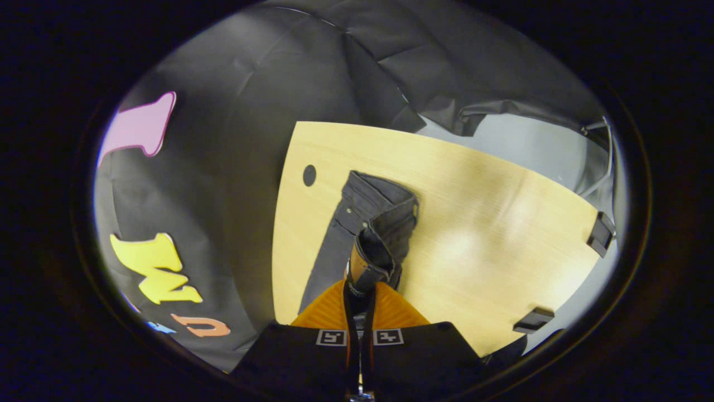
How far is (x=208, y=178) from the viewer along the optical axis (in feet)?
1.042

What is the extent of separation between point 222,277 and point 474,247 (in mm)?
670

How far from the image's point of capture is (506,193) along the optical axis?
187 millimetres

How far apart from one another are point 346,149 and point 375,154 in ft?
0.232

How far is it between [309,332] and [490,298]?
11.24 inches

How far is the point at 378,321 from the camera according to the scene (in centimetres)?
7.9

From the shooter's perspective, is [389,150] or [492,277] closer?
[492,277]

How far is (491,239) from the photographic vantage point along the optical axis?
201mm

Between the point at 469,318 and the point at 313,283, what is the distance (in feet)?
1.258

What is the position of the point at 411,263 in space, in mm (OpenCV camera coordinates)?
(91, 111, 279)

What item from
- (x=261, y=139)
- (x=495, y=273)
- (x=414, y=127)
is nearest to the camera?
(x=495, y=273)

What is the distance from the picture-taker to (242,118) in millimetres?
327

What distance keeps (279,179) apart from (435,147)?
0.429 m

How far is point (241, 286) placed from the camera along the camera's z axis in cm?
48.3

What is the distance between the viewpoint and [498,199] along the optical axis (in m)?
0.195

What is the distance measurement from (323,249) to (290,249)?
15.5cm

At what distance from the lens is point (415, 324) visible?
0.243ft

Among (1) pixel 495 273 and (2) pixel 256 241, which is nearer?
(1) pixel 495 273

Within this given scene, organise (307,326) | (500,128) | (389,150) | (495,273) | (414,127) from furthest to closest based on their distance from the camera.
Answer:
1. (414,127)
2. (500,128)
3. (389,150)
4. (495,273)
5. (307,326)

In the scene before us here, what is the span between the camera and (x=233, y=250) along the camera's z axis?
1.415 feet

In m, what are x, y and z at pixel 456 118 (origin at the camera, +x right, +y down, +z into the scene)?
(0.542, -0.544, 0.772)

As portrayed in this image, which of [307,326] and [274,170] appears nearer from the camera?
[307,326]

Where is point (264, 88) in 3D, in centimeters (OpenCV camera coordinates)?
(-24.1, -34.0, 31.9)
